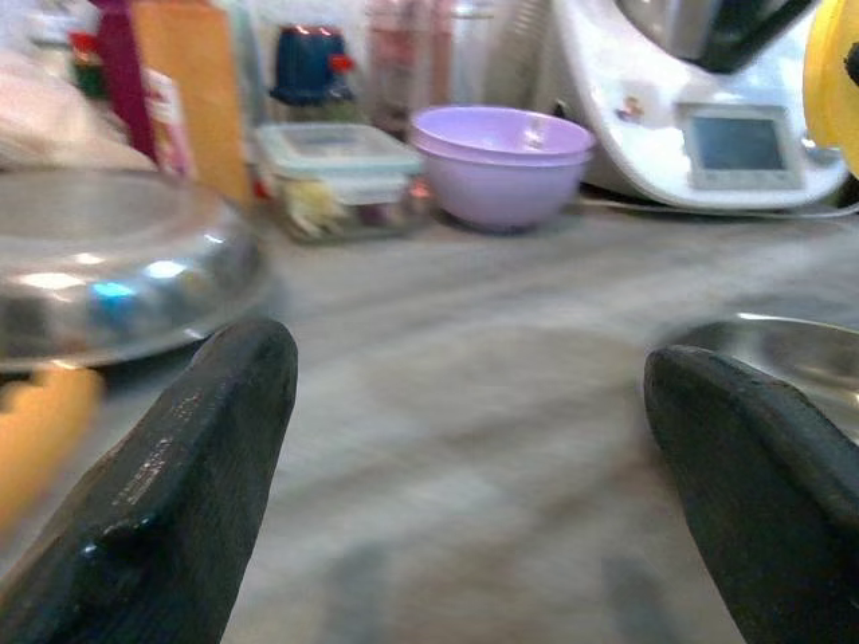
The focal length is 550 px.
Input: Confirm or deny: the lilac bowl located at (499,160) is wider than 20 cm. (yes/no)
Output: no
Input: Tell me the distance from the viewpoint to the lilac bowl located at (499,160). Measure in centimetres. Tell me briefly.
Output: From the lens, the lilac bowl located at (499,160) is about 38.0 cm away.
